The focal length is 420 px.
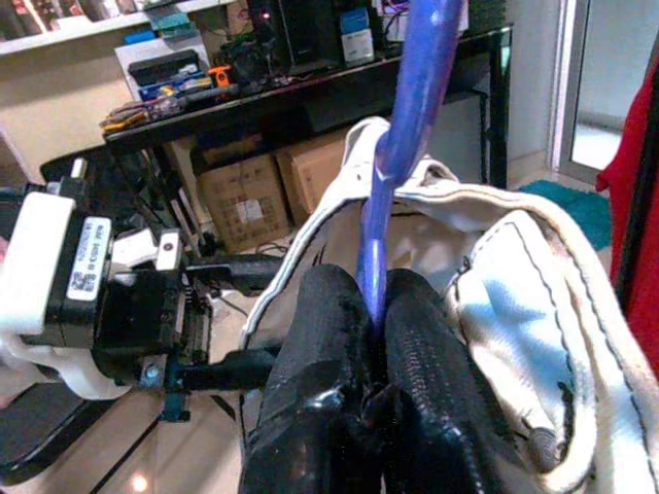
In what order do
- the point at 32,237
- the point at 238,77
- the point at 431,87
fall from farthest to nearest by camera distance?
the point at 238,77
the point at 32,237
the point at 431,87

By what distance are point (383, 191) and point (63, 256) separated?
0.11 m

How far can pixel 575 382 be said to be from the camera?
0.07 metres

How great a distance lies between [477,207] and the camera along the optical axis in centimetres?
9.9

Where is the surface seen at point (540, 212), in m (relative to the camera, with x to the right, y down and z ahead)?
(0.041, -0.006, 0.080)

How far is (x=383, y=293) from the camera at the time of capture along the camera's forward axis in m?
0.08

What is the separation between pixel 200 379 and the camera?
0.559 feet

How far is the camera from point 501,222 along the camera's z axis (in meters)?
0.09

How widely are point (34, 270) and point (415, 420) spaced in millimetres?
123

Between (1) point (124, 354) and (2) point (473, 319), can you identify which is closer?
(2) point (473, 319)

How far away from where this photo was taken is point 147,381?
0.17 metres

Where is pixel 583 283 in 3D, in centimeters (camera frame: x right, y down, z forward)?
(4.6, 0.7, 7.3)

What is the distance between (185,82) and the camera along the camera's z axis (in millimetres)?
1226

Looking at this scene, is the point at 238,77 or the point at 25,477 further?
the point at 238,77

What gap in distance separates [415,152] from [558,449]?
0.184 ft

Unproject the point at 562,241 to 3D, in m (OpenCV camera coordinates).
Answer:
(0.043, 0.000, 0.075)

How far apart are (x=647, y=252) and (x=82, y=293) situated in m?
0.77

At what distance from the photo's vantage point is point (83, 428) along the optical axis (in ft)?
2.50

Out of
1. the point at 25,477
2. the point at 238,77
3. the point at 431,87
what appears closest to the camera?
the point at 431,87

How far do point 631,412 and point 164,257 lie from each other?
170 mm

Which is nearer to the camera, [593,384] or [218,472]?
[593,384]

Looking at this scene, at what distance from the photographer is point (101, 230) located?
0.471 ft

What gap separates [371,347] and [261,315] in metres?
0.07
